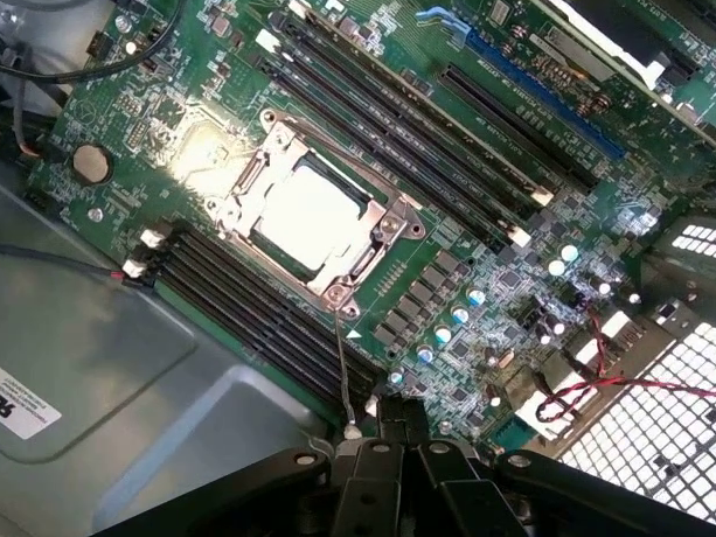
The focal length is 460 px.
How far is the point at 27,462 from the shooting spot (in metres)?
0.148

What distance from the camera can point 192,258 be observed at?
0.822 feet

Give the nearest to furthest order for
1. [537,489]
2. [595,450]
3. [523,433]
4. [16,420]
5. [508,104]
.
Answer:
[537,489] → [16,420] → [595,450] → [508,104] → [523,433]

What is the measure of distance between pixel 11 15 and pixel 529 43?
0.896 feet

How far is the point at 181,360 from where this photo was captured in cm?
23.4

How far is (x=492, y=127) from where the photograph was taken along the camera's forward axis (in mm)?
220

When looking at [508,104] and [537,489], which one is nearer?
[537,489]

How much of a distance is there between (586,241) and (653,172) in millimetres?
43

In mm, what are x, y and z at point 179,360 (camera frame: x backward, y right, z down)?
(-233, -91, 47)

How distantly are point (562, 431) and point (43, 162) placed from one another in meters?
0.307

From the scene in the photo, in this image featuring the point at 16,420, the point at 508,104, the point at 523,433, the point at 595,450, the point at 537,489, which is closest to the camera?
the point at 537,489

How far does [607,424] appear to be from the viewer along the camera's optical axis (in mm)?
198

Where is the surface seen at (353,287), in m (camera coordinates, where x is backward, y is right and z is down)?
(-0.241, -0.002, 0.010)

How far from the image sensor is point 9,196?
9.97 inches

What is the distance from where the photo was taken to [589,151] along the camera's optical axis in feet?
0.707

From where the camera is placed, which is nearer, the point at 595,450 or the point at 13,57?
the point at 595,450

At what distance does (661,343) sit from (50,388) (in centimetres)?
25.2

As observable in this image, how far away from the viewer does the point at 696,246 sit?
189 mm

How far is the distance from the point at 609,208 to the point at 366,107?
0.127 meters

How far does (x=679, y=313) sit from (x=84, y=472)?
0.800ft

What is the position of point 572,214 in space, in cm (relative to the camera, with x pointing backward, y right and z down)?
(-22.2, 10.5, -2.7)

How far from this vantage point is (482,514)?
77 mm

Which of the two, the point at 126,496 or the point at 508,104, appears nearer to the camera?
the point at 126,496
